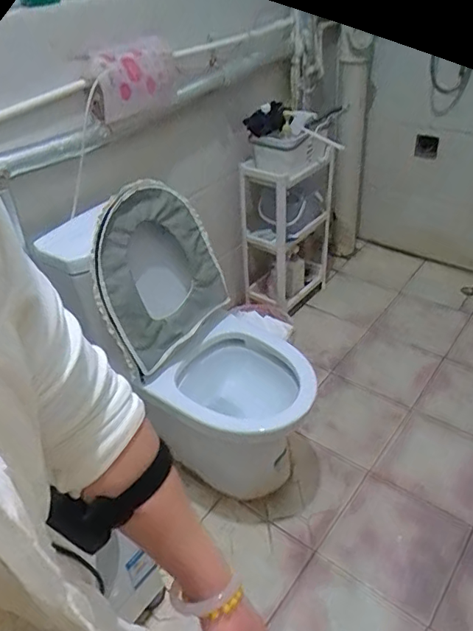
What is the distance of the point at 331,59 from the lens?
2.223 meters

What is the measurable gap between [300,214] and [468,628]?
155.1 cm

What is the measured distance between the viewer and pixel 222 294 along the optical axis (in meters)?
1.595

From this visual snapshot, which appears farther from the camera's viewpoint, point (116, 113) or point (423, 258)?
point (423, 258)

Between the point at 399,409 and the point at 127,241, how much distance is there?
113.7cm

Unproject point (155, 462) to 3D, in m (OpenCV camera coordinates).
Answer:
(-0.073, 0.131, 0.451)

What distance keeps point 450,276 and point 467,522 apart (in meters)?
1.443

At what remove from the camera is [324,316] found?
2.314 metres

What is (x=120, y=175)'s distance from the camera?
5.390ft

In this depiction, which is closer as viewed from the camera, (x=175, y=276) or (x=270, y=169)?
(x=175, y=276)

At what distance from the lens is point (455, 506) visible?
1484 mm

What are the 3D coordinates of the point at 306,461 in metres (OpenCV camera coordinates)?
(0.227, 0.470, 1.633)

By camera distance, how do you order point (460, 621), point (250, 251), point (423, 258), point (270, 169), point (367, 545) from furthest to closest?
point (423, 258) > point (250, 251) > point (270, 169) > point (367, 545) > point (460, 621)

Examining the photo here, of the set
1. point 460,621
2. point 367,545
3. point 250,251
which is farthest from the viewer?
point 250,251

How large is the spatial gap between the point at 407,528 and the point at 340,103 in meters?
1.668

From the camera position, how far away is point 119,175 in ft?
5.391

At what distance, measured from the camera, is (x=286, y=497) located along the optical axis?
4.990 ft

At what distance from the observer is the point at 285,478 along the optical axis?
4.876ft

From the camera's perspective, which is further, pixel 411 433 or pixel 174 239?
pixel 411 433

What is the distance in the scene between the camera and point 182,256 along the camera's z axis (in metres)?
1.421

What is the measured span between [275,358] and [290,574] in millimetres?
581

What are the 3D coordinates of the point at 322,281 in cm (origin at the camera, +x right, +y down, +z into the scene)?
(39.5, -15.4, 232.8)

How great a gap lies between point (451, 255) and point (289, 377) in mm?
1399
